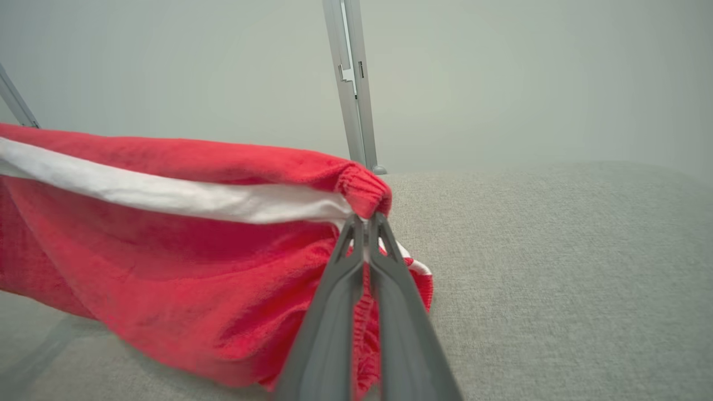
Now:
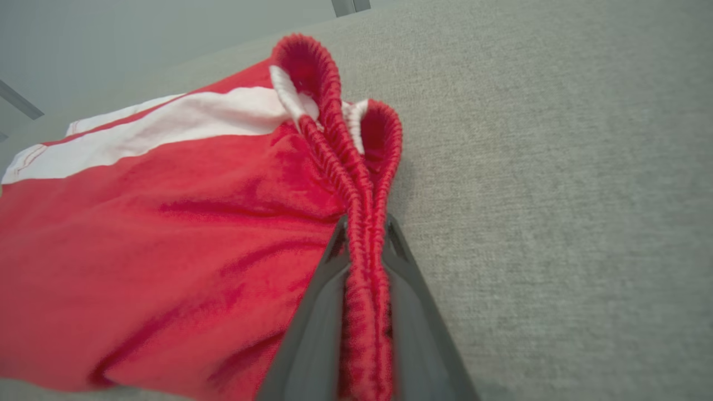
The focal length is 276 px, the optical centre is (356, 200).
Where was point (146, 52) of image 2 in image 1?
hidden
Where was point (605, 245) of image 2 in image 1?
[491, 339]
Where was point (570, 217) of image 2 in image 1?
[477, 324]
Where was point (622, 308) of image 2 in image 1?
[495, 369]
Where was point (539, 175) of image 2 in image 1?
[464, 301]
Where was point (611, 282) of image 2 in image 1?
[492, 357]
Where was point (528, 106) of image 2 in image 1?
[463, 262]
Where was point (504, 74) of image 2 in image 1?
[453, 242]
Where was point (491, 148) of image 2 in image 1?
[442, 284]
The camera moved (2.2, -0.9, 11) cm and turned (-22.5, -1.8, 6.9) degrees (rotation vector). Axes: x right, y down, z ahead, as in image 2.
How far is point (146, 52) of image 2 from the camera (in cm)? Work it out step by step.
Match in image 1: hidden, so can't triangulate
Estimated depth ~ 61.4 cm
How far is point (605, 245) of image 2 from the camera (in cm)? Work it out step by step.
Match in image 1: (491, 339)
Lens distortion: too large to triangulate
Estimated depth ~ 8.4 cm
